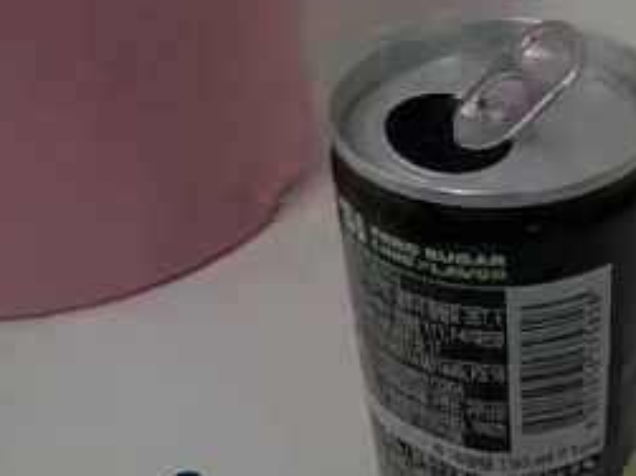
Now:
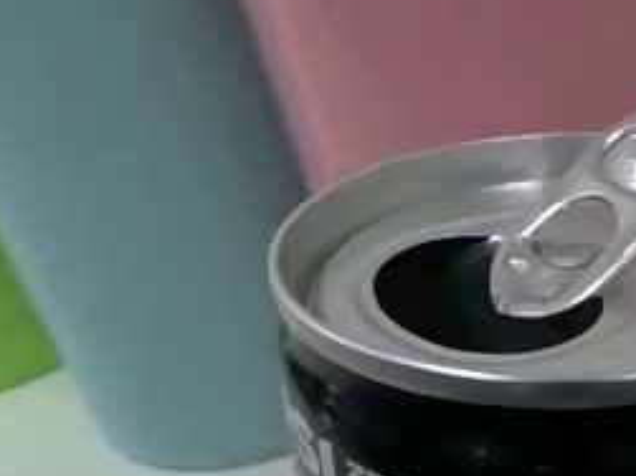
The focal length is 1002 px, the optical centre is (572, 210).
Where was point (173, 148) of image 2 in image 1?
out of view
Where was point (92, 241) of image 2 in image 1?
out of view
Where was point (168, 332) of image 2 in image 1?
out of view
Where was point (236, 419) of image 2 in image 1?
out of view
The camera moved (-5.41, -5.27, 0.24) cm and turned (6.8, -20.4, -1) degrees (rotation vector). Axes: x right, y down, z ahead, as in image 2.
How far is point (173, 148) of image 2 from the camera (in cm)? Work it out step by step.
Match in image 1: out of view, so can't triangulate
Depth by eye ≈ 31.7 cm
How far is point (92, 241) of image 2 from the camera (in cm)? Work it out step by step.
Match in image 1: out of view, so can't triangulate
Depth by eye ≈ 32.5 cm
